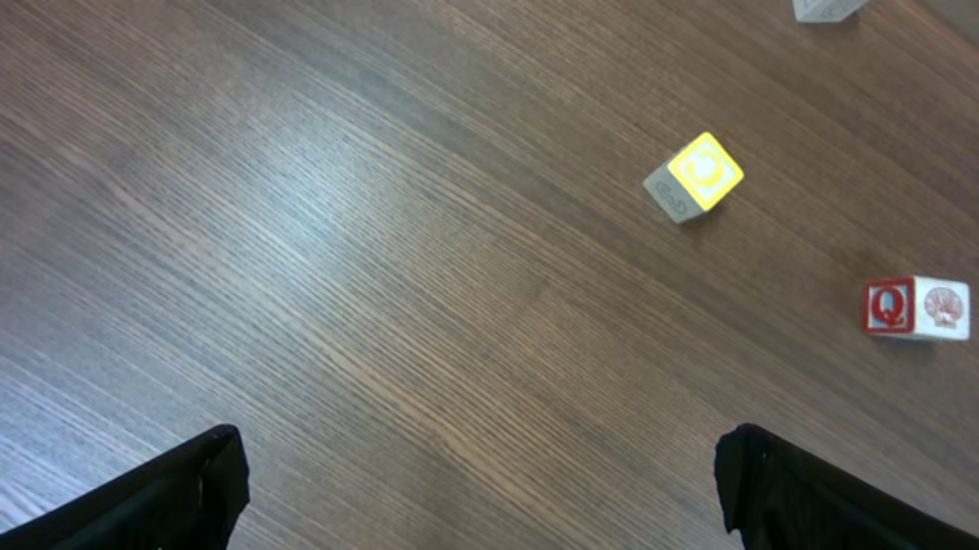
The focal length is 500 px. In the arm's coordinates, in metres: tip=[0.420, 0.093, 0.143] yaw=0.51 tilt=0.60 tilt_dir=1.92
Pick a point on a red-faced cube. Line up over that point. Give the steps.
Red-faced cube: at (915, 306)
Where the gripper would land: (455, 386)
Gap right in the image ≈ 0.230 m
Gap up in the image ≈ 0.041 m
Image right, in the arm's axes = (cos(yaw), sin(yaw)) = (cos(0.51), sin(0.51)) = (0.873, 0.488)
Image up, in the arm's axes = (-sin(yaw), cos(yaw)) = (-0.488, 0.873)
Move = gap right · image right + gap up · image up = 0.230 · (0.873, 0.488) + 0.041 · (-0.488, 0.873) = (0.181, 0.148) m
Target = tip + move = (0.420, 0.093) + (0.181, 0.148) = (0.601, 0.241) m
Length of the move = √(0.181² + 0.148²) = 0.234 m
Lined up to begin with (within 0.02 m)? 0.234 ≥ 0.02, so no
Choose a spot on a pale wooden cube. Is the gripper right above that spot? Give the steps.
Pale wooden cube: at (698, 176)
Where the gripper would land: (455, 386)
Gap right in the image ≈ 0.116 m
Gap up in the image ≈ 0.103 m
Image right, in the arm's axes = (cos(yaw), sin(yaw)) = (cos(0.51), sin(0.51)) = (0.873, 0.488)
Image up, in the arm's axes = (-sin(yaw), cos(yaw)) = (-0.488, 0.873)
Move = gap right · image right + gap up · image up = 0.116 · (0.873, 0.488) + 0.103 · (-0.488, 0.873) = (0.051, 0.147) m
Target = tip + move = (0.420, 0.093) + (0.051, 0.147) = (0.471, 0.240) m
Length of the move = √(0.051² + 0.147²) = 0.156 m
Lined up (within 0.02 m)? 0.156 ≥ 0.02, so no
